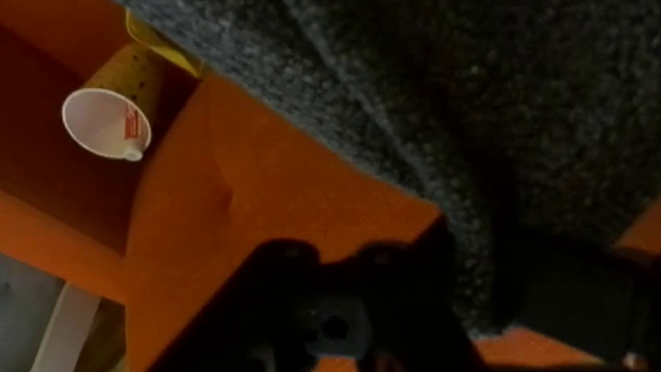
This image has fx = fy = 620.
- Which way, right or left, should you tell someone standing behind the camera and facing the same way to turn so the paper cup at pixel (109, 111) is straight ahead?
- left
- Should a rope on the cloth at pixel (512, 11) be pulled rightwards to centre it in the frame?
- no
